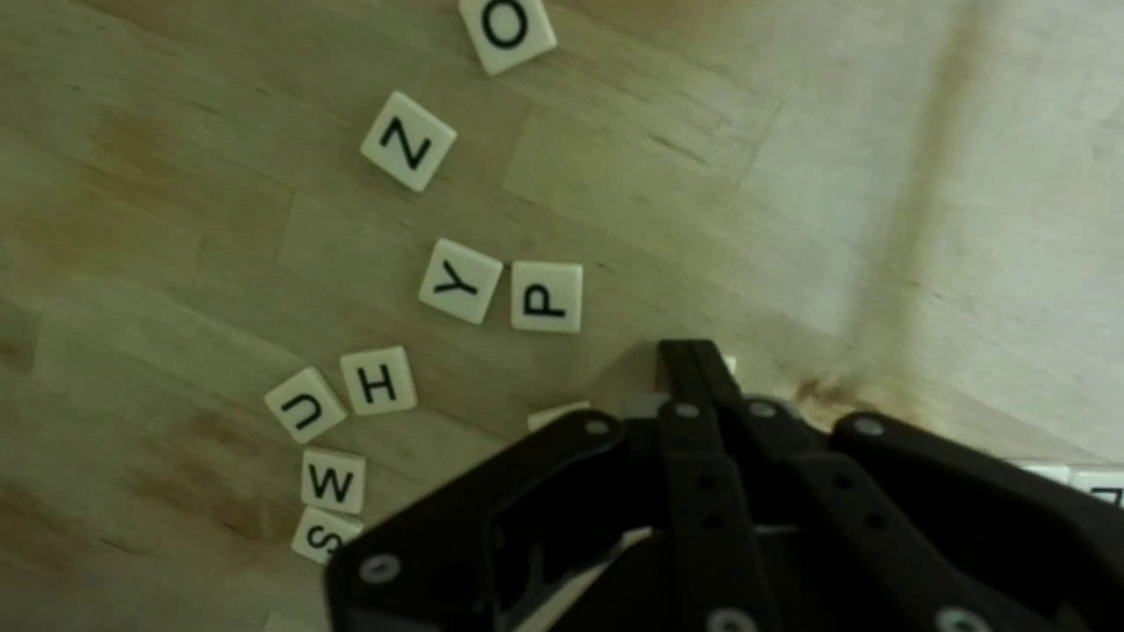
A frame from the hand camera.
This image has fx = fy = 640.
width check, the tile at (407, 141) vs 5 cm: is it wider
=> No
